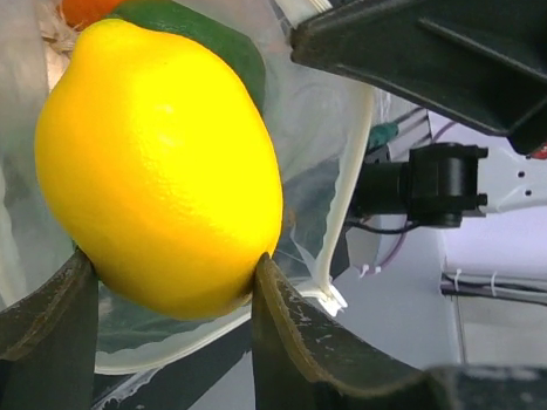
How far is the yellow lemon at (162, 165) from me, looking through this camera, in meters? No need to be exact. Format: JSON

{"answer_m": 0.11}

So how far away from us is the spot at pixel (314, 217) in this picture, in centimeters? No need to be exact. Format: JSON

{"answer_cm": 23}

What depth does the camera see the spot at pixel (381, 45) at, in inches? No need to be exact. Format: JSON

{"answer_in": 6}

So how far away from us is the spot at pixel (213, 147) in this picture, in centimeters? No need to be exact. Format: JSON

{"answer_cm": 12}

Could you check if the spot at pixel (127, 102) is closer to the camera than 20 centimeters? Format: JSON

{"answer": true}

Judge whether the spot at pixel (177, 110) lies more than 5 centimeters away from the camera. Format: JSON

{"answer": true}

